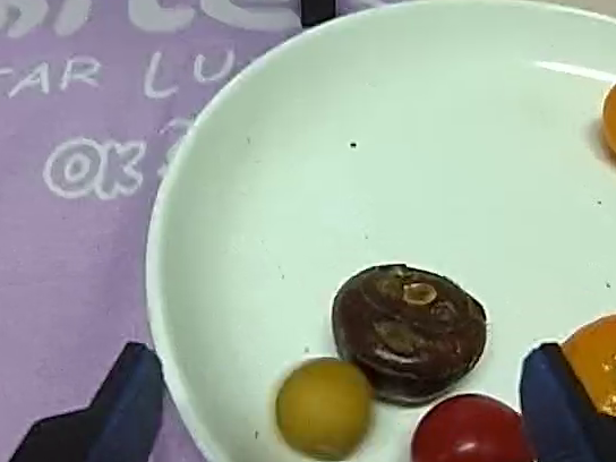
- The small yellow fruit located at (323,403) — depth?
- 16.2 cm
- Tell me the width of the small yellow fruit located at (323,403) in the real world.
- 2.4 cm
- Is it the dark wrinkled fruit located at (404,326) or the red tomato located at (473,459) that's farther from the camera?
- The dark wrinkled fruit
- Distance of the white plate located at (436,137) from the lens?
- 26.5 cm
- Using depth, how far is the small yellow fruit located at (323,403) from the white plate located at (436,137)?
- 13.0 cm
